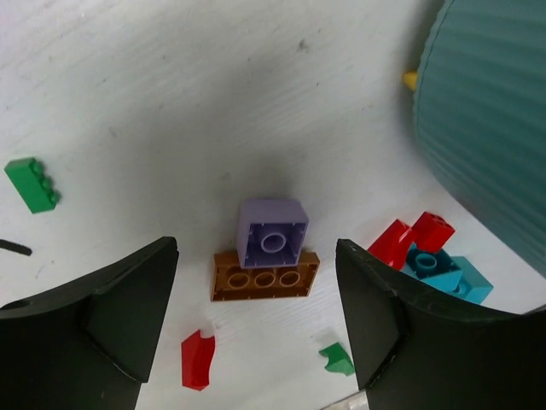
[request] From the camera's viewpoint, on which side of the green brick near [32, 185] is the red lego near [198, 349] located: right or left?
[reply] Right
[request] For a person standing where the camera is and facing the same way, which hand, right or left, is nearer to the green brick near [32, 185]?
[reply] Left
[request] If you crop this photo a little at a time from the top edge, which of the purple brick near [271, 224] or the red lego near [198, 349] gets cut off first?
[reply] The purple brick
[request] To touch the red lego near [198, 349], would the camera have to travel farther than the green brick near [32, 185] is from it?
[reply] Yes
